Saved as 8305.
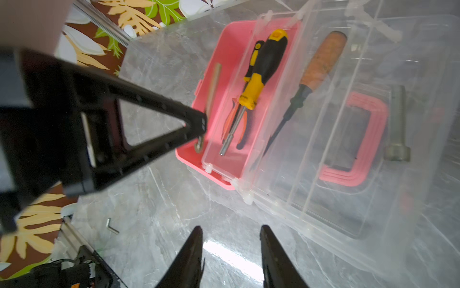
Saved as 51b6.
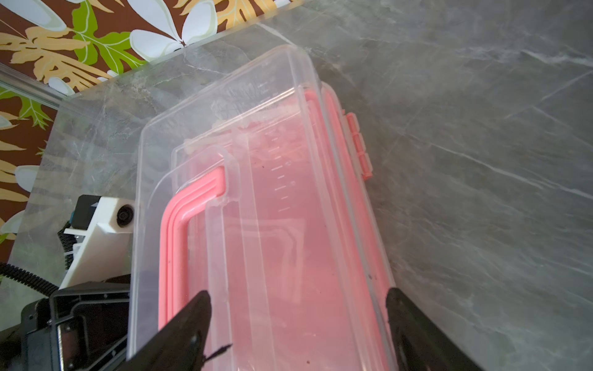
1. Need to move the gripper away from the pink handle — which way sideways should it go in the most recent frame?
Right
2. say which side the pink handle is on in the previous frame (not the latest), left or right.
Right
